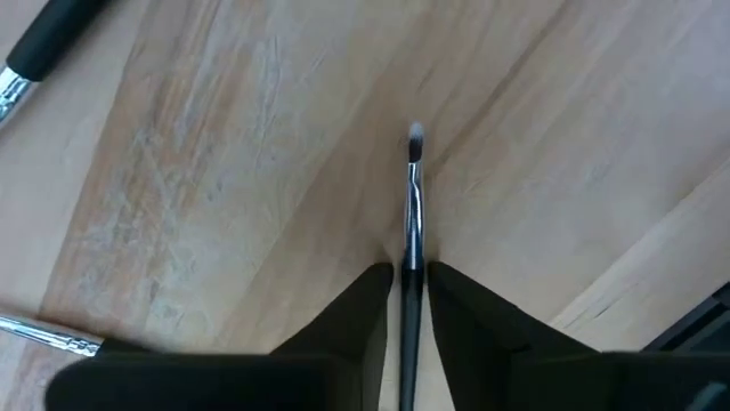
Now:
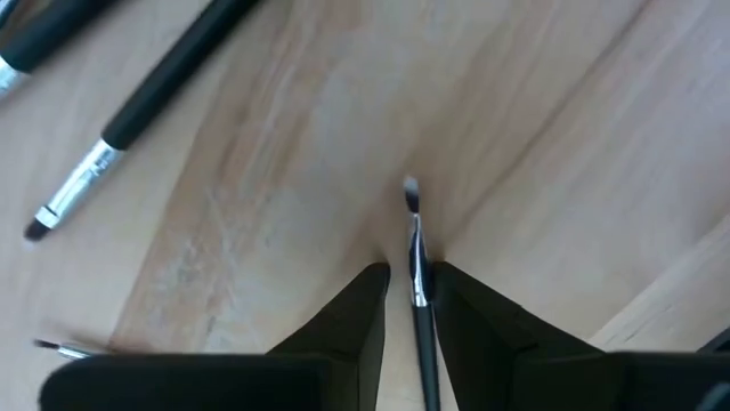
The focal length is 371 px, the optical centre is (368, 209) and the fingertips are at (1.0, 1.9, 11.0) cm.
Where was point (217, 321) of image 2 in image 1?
[160, 287]
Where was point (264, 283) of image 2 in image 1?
[210, 241]
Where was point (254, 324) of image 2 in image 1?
[202, 291]
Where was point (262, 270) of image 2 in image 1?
[207, 228]
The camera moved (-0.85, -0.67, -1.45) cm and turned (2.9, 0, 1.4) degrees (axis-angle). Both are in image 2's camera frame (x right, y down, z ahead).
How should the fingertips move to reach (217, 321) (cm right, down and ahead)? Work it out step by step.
Match in image 1: (160, 287)
Lens distortion: small
With the camera's turn undone = (160, 287) rotated by (-2.9, 0, -1.4) degrees = (160, 312)
Parallax in x = 160 - 217 = -57 px
Pixels from centre = 160 - 368 = -208 px
Depth = (focal length · move right - pixels from centre · move ahead) / parallax = (371 · (-0.85) - (-208) · (-1.45)) / (-57) = (-315.35 - 301.6) / (-57) = -616.95 / (-57) = 10.8 cm
Right of the camera = (x - centre x) · depth / focal length = (217 - 368) · 10.8 / 371 = -4.4 cm
Down from the camera = (y - centre y) · depth / focal length = (321 - 209) · 10.8 / 371 = 3.3 cm
From the fingertips = (right, down, depth) - fingertips = (-4.4, 3.3, 10.8) - (1.0, 1.9, 11.0) = (-5.4, 1.4, -0.2) cm
Between the fingers? no
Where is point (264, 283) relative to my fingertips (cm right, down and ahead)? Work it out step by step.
Match in image 1: (210, 241)
Lens distortion: small
With the camera's turn undone = (210, 241) rotated by (-2.9, 0, -1.4) degrees = (210, 264)
Parallax in x = 210 - 264 = -54 px
Pixels from centre = 210 - 368 = -158 px
Depth = (focal length · move right - pixels from centre · move ahead) / parallax = (371 · (-0.85) - (-158) · (-1.45)) / (-54) = (-315.35 - 229.1) / (-54) = -544.45 / (-54) = 10.1 cm
Right of the camera = (x - centre x) · depth / focal length = (264 - 368) · 10.1 / 371 = -2.8 cm
Down from the camera = (y - centre y) · depth / focal length = (283 - 209) · 10.1 / 371 = 2.0 cm
From the fingertips = (right, down, depth) - fingertips = (-2.8, 2.0, 10.1) - (1.0, 1.9, 11.0) = (-3.8, 0.1, -0.9) cm
Between the fingers? maybe
